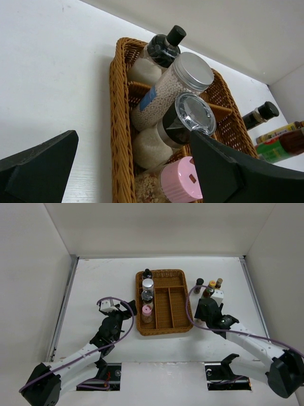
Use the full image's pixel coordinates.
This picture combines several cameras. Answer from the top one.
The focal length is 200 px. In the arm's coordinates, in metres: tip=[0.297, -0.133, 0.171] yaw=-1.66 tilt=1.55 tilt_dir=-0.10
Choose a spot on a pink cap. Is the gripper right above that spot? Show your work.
Pink cap: pixel (182, 180)
Going straight down, the gripper lands at: (77, 191)
Error right in the picture ≈ 0.081 m
Error up in the picture ≈ -0.008 m (measured parallel to the ground, though from here the point appears above the landing spot)
Picture right, in the arm's axes = (cos(yaw), sin(yaw)) = (cos(-1.66), sin(-1.66)) = (-0.089, -0.996)
Picture up, in the arm's axes = (-sin(yaw), cos(yaw)) = (0.996, -0.089)
Move = error right × picture right + error up × picture up = 0.081 × (-0.089, -0.996) + (-0.008) × (0.996, -0.089) = (-0.015, -0.080) m
Target = tip + move = (0.297, -0.133) + (-0.015, -0.080) = (0.282, -0.213) m
Length of the move = √((-0.015)² + (-0.080)²) = 0.081 m
Lined up (within 0.02 m)? 0.081 ≥ 0.02, so no
